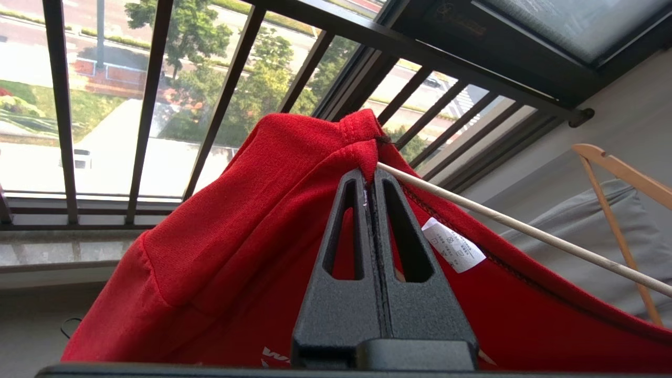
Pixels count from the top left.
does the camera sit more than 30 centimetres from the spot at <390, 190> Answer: No
